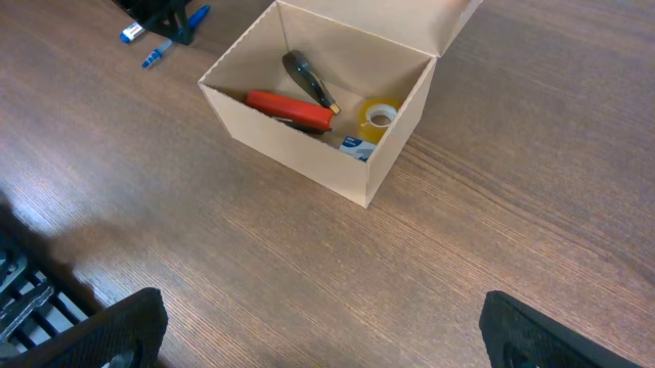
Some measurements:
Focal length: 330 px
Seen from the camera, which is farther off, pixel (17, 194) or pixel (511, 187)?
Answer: pixel (17, 194)
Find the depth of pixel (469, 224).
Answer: 34.3 cm
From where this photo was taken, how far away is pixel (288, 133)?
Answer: 30.4 cm
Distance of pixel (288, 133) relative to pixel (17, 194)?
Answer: 37.2 cm
